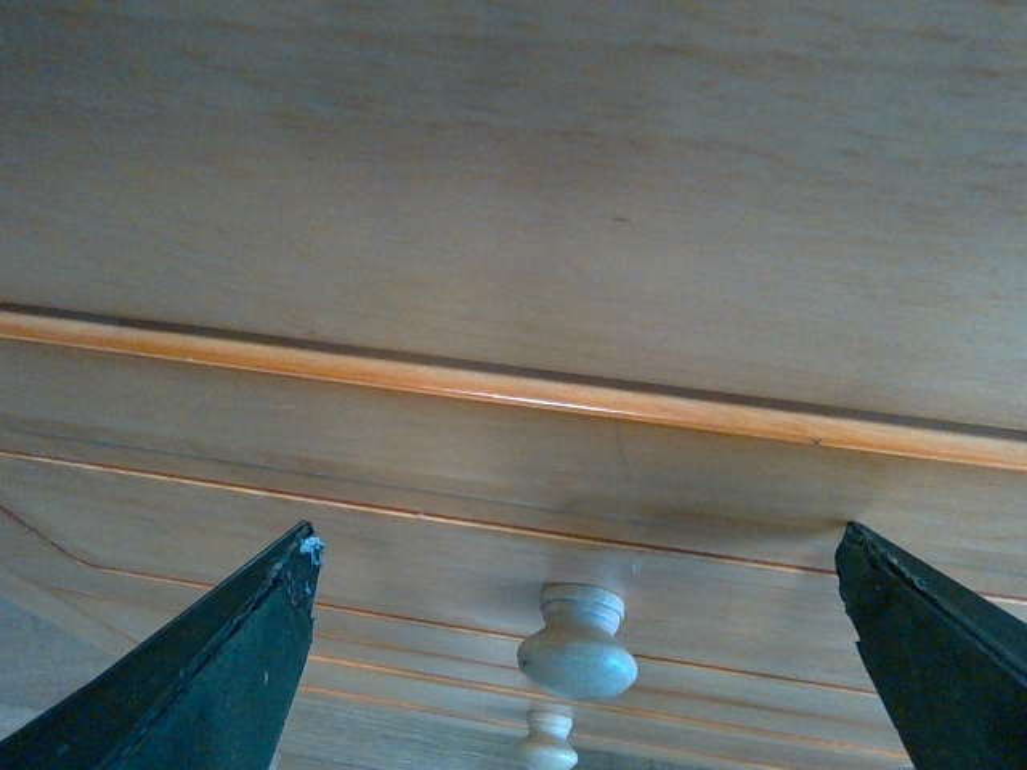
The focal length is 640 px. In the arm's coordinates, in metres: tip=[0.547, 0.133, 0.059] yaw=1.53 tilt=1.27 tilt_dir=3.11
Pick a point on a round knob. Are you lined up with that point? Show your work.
Round knob: pixel (575, 658)
Where the gripper would land if it went straight down: (565, 535)
Error right in the picture ~ 0.003 m
Error up in the picture ~ -0.006 m
Picture right, in the arm's axes = (cos(yaw), sin(yaw)) = (cos(1.53), sin(1.53)) = (0.041, 0.999)
Picture up, in the arm's axes = (-sin(yaw), cos(yaw)) = (-0.999, 0.041)
Move = error right * picture right + error up * picture up = 0.003 * (0.041, 0.999) + (-0.006) * (-0.999, 0.041) = (0.006, 0.003) m
Target = tip + move = (0.547, 0.133) + (0.006, 0.003) = (0.553, 0.136) m
Distance to move = sqrt(0.006**2 + 0.003**2) = 0.007 m
Lined up (within 0.02 m)? 0.007 < 0.02, so yes
